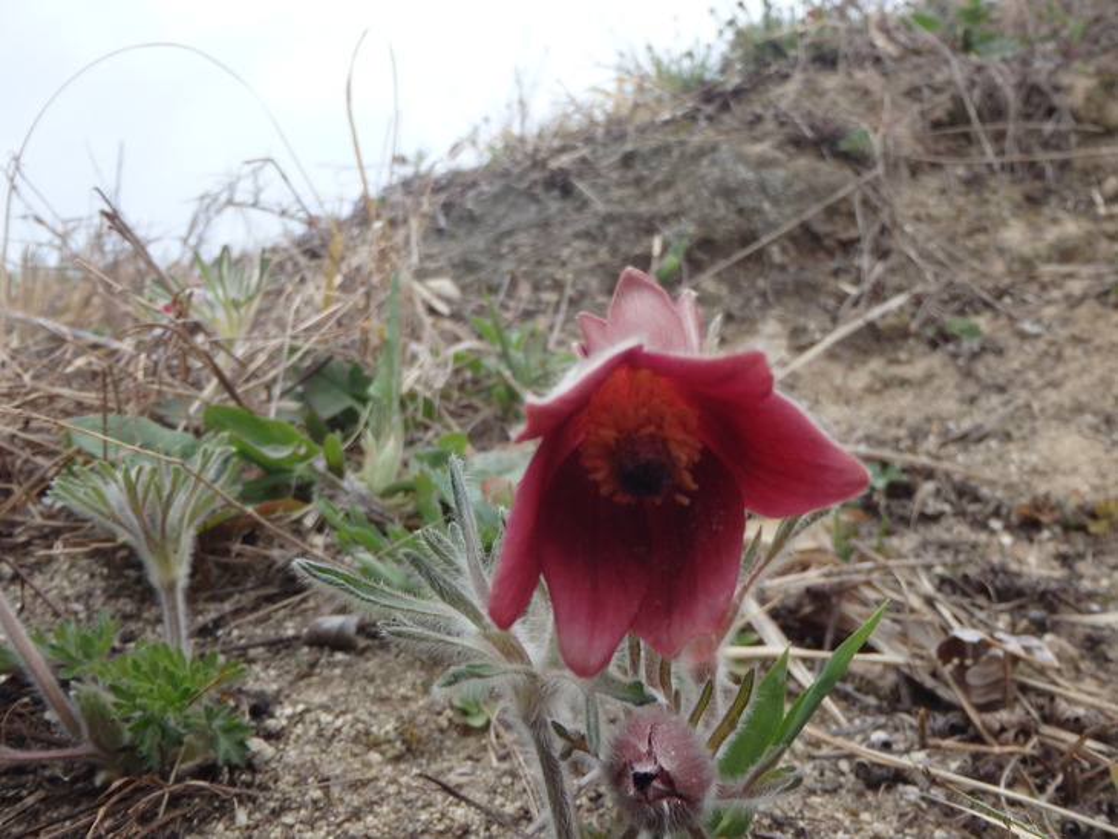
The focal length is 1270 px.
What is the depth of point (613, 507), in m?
0.131
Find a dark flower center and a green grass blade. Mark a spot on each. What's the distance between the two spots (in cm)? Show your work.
Dark flower center: at (640, 438), depth ≈ 12.6 cm
Green grass blade: at (824, 682), depth ≈ 13.2 cm
Difference in the image plane ≈ 3.2 cm
Depth difference = 13.2 - 12.6 = 0.6 cm
Distance = √(difference in the image plane² + depth difference²) = √(3.2² + 0.6²) = 3.3 cm
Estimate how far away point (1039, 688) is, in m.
0.197
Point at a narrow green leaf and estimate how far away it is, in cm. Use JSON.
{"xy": [371, 593], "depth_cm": 12.6}
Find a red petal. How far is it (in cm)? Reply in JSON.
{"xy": [761, 434], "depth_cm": 12.5}
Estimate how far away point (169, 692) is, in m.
0.156
